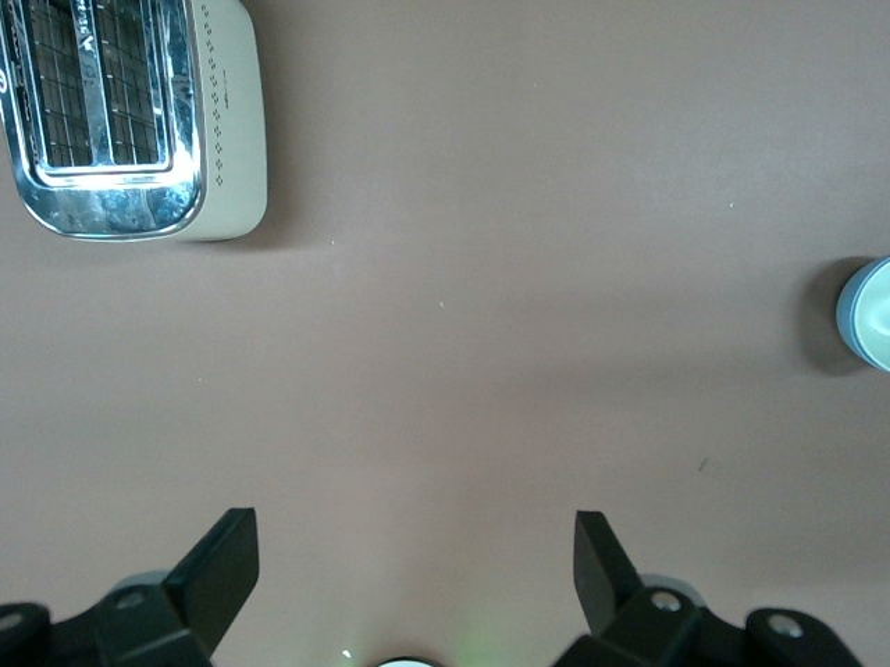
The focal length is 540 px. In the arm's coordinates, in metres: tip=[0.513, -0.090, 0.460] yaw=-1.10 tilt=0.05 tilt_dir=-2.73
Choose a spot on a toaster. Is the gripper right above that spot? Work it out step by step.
Toaster: pixel (131, 97)
Going straight down, the gripper lands at: (442, 337)
Error right in the image ≈ -0.243 m
Error up in the image ≈ 0.222 m
Image right, in the arm's axes = (cos(yaw), sin(yaw)) = (cos(-1.10), sin(-1.10)) = (0.454, -0.891)
Image up, in the arm's axes = (-sin(yaw), cos(yaw)) = (0.891, 0.454)
Move = error right × image right + error up × image up = -0.243 × (0.454, -0.891) + 0.222 × (0.891, 0.454) = (0.087, 0.317) m
Target = tip + move = (0.513, -0.090) + (0.087, 0.317) = (0.600, 0.227) m
Length of the move = √(0.087² + 0.317²) = 0.329 m
Lined up (within 0.02 m)? 0.329 ≥ 0.02, so no
